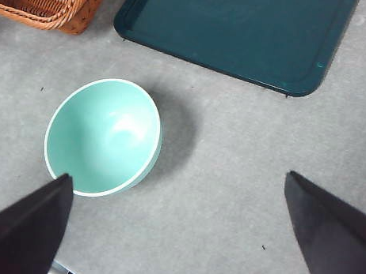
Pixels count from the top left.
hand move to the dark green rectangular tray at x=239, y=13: Right: 72 mm, up: 13 mm, forward: 332 mm
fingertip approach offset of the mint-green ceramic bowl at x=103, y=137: 252 mm
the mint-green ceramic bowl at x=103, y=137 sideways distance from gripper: Left: 85 mm
